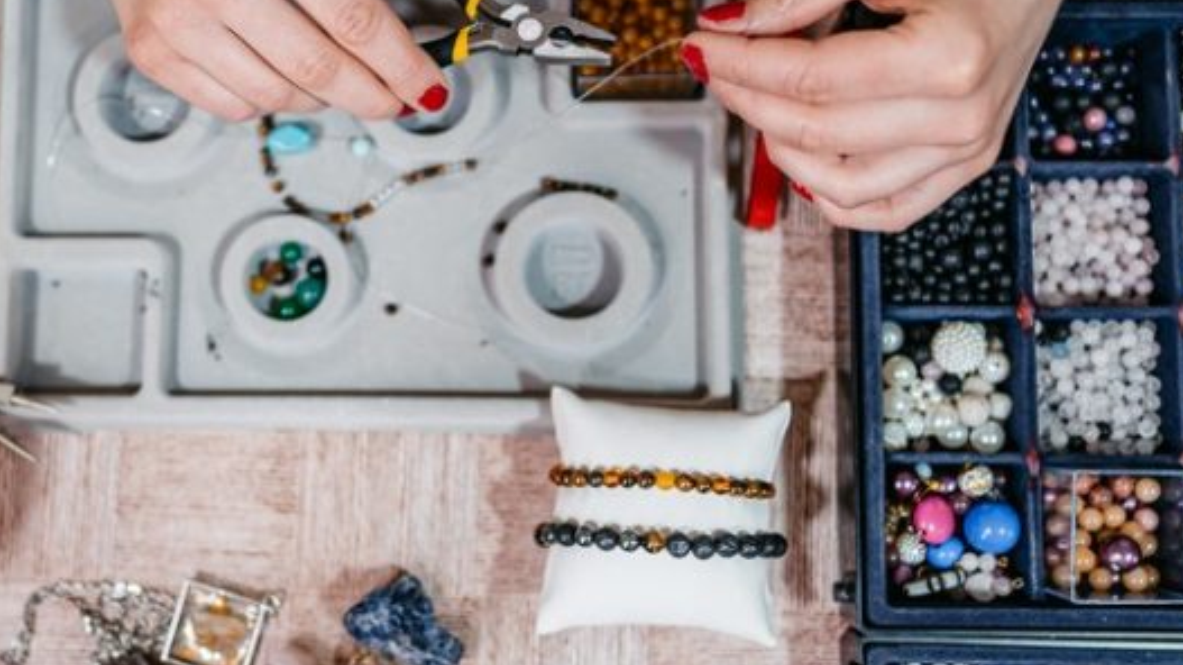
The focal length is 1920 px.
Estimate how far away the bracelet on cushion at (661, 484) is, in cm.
68.5
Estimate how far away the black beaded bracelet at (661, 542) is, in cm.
68.5
